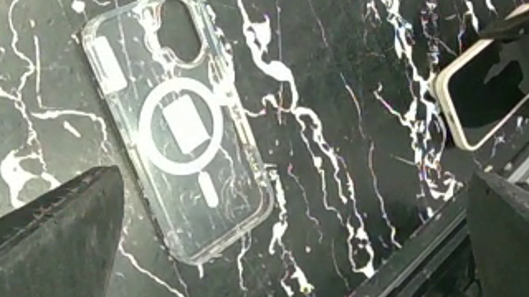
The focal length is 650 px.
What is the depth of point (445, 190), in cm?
55.2
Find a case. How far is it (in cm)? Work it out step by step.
Position in the image: (176, 109)
Edge pixels: (135, 3), (233, 241)
Apparent span = sqrt((233 - 135)^2 + (241 - 3)^2) = 257 px
Physical span: about 15.2 cm
Distance = focal length * physical span / apparent span = 650 * 15.2 / 257 = 38.4 cm
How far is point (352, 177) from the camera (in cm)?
47.5
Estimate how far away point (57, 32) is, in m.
0.331
